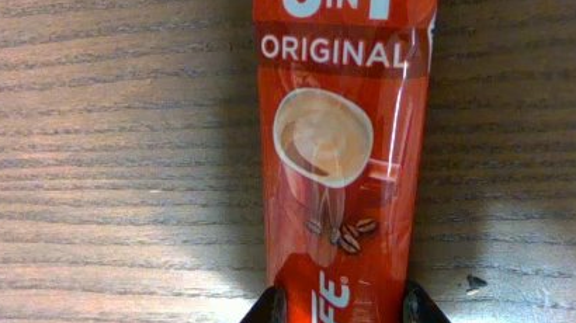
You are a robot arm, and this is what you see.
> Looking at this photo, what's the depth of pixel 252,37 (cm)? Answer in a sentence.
The distance between the lens and pixel 252,37 is 8.4 cm.
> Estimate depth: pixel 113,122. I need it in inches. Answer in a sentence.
The range from the camera to pixel 113,122 is 3.8 in.
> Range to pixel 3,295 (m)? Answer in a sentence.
Pixel 3,295 appears at a camera distance of 0.119 m.
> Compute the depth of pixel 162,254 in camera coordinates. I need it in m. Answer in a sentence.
Pixel 162,254 has a depth from the camera of 0.104 m.
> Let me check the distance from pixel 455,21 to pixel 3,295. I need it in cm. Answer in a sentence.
The direct distance between pixel 455,21 and pixel 3,295 works out to 12.1 cm.
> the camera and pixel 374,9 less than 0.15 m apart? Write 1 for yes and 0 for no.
1
